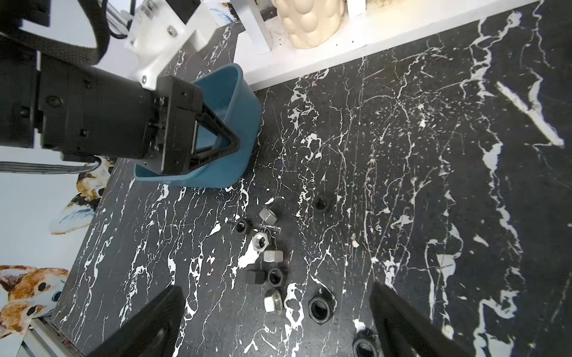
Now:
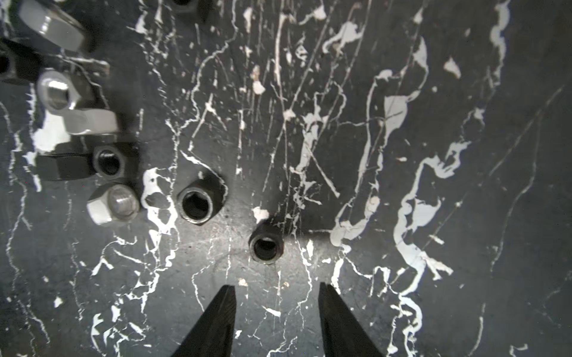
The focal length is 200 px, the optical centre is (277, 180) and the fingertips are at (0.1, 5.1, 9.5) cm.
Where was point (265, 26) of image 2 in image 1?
[357, 215]
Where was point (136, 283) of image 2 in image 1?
out of view
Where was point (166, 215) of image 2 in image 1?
[297, 315]
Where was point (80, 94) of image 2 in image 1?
[268, 242]
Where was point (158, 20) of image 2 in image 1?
[306, 211]
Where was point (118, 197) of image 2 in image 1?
[276, 298]
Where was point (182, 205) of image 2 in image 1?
[311, 308]
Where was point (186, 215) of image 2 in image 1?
[313, 316]
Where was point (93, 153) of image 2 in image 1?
[268, 271]
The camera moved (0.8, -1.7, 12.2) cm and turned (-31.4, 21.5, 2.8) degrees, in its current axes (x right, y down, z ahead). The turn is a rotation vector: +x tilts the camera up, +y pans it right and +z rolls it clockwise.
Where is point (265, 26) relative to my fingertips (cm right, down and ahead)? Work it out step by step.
Match in image 1: (357, 215)
Lens distortion: small, but non-square pixels can throw off triangulation
Depth by eye ≈ 11.2 cm
Right of the camera ≈ -0.7 cm
Down from the camera ≈ -8.1 cm
Offset = (right, down, depth) − fingertips = (-0.7, -8.1, 11.2) − (0.1, 5.1, 9.5) = (-0.8, -13.2, 1.7) cm
Between the fingers? no
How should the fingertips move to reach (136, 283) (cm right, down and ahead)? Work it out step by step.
Match in image 1: out of view, so can't triangulate
Depth by eye ≈ 15.1 cm
Right of the camera ≈ -10.7 cm
Down from the camera ≈ 7.2 cm
Offset = (right, down, depth) − fingertips = (-10.7, 7.2, 15.1) − (0.1, 5.1, 9.5) = (-10.8, 2.1, 5.6) cm
Between the fingers? no
